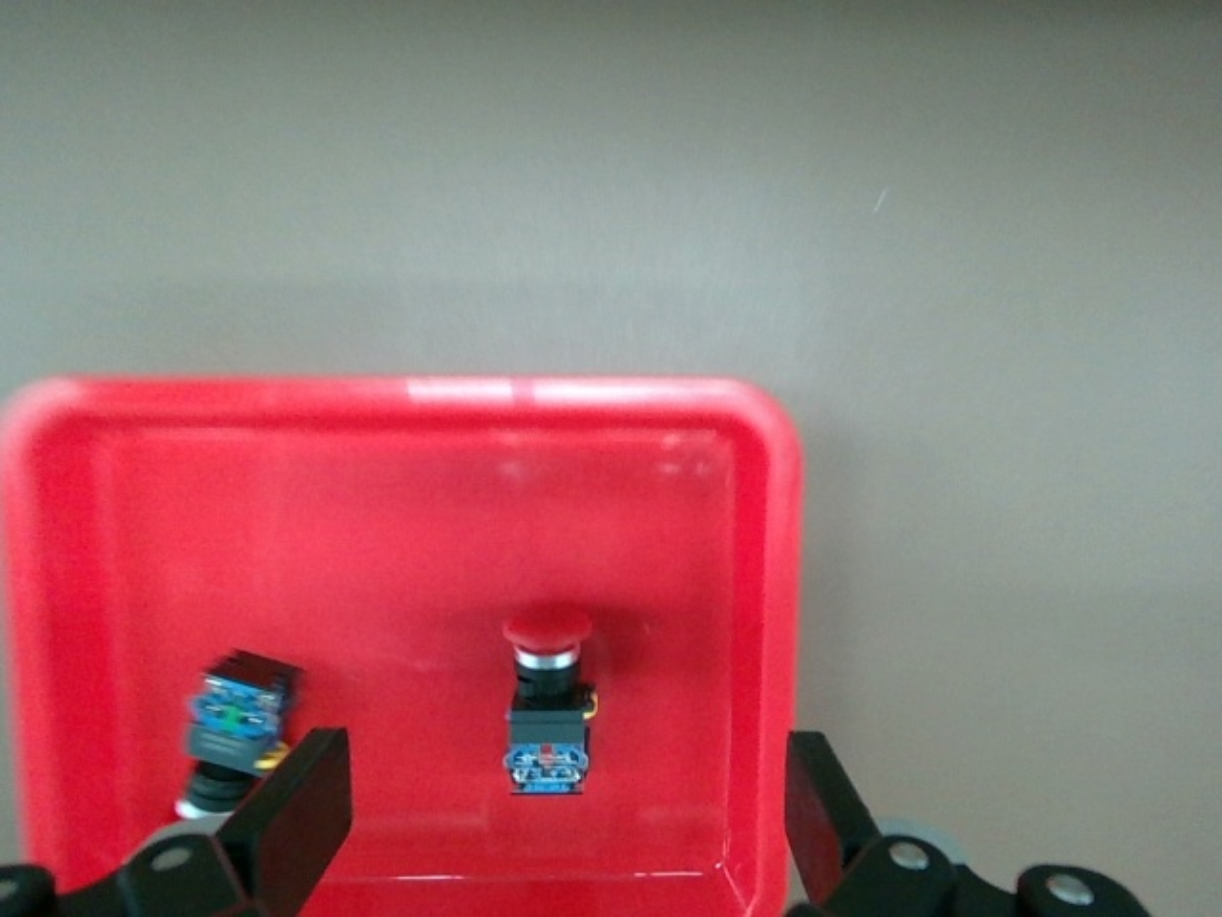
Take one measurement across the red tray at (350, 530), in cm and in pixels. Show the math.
Physical size ≈ 32.8 cm
Edge pixels: (13, 643), (794, 648)
Size in the image = sqrt((794 - 13)^2 + (648 - 643)^2) = 781 px
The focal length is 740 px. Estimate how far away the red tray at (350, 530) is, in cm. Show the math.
Distance from the camera = focal length * physical size / size in the image = 740 * 32.8 / 781 = 31.1 cm
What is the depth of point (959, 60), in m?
0.326
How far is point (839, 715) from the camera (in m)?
0.356
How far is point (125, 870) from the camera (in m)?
0.101
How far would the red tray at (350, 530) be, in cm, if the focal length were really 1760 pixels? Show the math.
Distance from the camera = focal length * physical size / size in the image = 1760 * 32.8 / 781 = 73.9 cm
